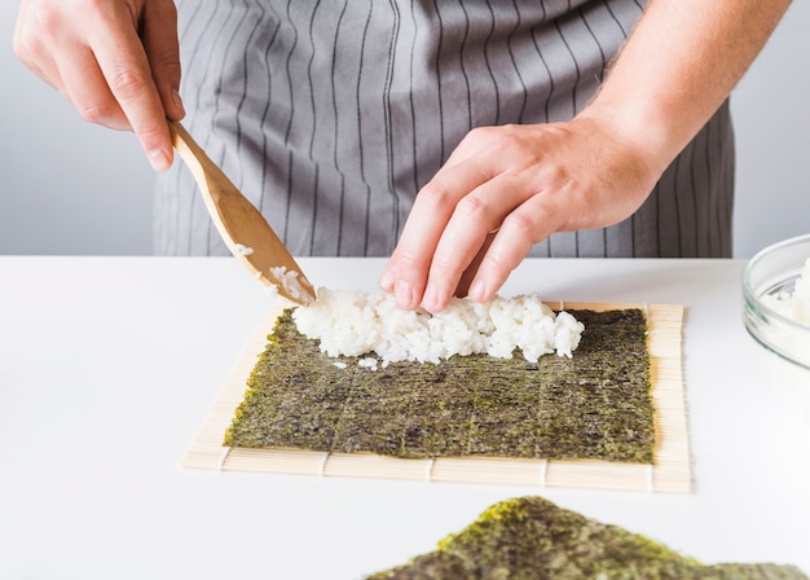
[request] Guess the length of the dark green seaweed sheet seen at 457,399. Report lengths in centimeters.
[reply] Roughly 19.3 cm
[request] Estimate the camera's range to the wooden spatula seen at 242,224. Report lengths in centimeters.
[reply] Roughly 78.4 cm
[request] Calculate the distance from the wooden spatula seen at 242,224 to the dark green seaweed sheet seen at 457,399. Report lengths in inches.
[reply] Roughly 6.0 in
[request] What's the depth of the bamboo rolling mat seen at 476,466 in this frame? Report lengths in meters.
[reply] Roughly 0.675 m
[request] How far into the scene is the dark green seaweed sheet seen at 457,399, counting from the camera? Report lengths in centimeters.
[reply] Roughly 71.8 cm
